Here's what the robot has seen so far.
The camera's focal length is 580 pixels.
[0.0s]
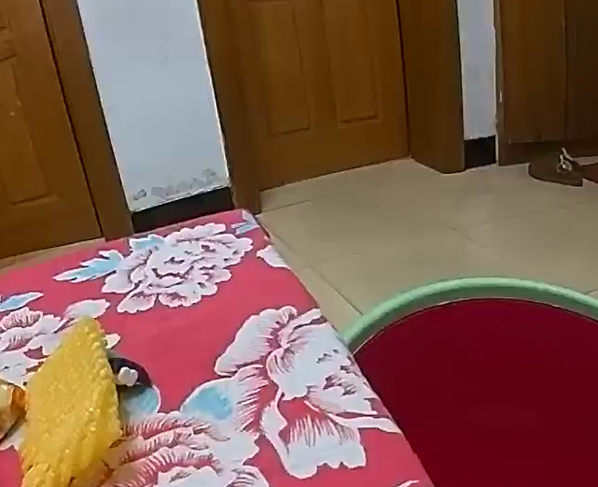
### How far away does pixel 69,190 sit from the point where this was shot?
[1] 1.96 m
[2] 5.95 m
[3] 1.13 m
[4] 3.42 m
[1] 1.96 m

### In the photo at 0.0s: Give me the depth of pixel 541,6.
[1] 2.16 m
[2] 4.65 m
[1] 2.16 m

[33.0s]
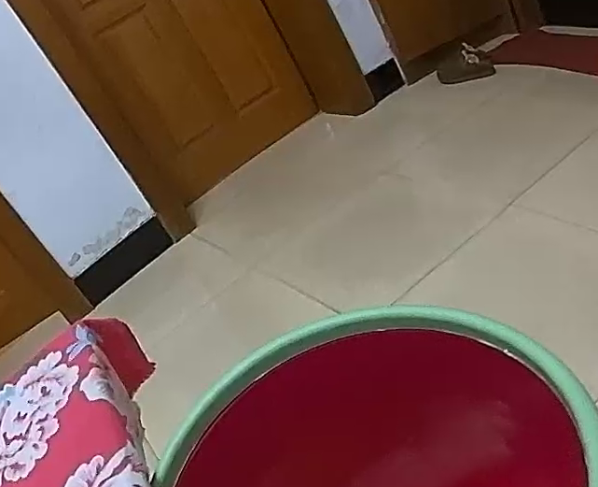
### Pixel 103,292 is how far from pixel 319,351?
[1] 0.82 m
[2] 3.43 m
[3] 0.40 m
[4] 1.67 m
[4] 1.67 m

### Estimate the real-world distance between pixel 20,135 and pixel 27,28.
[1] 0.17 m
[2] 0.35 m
[2] 0.35 m

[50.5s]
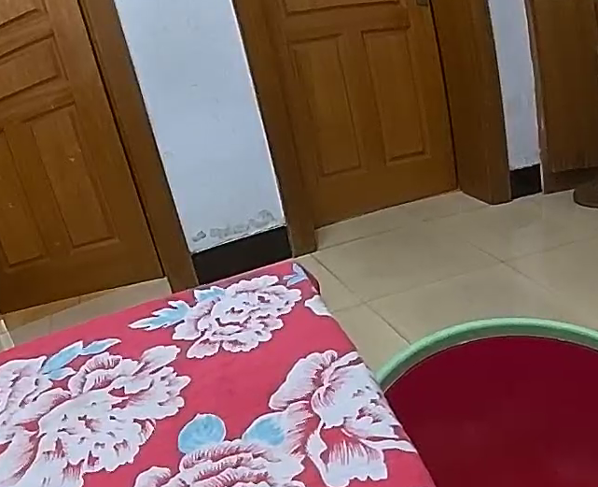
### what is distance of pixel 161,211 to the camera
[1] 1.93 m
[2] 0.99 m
[1] 1.93 m

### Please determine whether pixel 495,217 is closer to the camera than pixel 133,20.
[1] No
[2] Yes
[1] No

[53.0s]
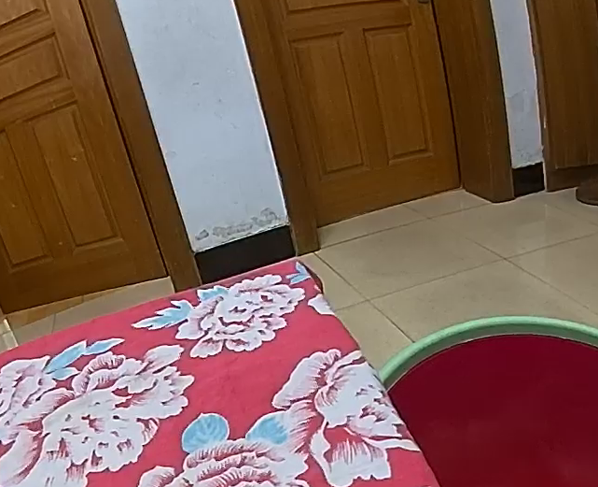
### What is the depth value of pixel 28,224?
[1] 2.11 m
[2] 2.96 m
[1] 2.11 m

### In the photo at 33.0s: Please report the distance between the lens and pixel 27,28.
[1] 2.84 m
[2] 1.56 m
[2] 1.56 m

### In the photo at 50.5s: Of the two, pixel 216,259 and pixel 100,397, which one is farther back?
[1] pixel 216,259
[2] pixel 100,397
[1] pixel 216,259

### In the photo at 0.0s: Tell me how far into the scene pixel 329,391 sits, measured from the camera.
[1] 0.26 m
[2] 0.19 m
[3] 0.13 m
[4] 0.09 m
[1] 0.26 m

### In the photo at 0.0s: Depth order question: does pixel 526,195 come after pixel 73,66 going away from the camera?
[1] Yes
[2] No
[1] Yes

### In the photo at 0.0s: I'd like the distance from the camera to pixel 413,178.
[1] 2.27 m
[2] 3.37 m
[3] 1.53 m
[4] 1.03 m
[1] 2.27 m

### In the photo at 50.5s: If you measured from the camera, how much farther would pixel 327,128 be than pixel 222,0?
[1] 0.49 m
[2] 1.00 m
[1] 0.49 m

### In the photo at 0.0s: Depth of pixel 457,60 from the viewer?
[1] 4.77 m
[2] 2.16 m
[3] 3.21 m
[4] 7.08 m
[2] 2.16 m

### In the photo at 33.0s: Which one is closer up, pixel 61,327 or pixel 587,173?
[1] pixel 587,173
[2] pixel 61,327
[1] pixel 587,173

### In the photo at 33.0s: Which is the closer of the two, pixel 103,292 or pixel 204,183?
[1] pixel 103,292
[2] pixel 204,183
[1] pixel 103,292

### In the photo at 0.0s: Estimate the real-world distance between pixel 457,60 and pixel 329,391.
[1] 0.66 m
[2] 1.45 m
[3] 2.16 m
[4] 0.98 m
[3] 2.16 m

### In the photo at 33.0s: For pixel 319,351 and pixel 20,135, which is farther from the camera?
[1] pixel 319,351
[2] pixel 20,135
[2] pixel 20,135

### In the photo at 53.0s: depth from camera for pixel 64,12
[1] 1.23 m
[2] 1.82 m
[2] 1.82 m

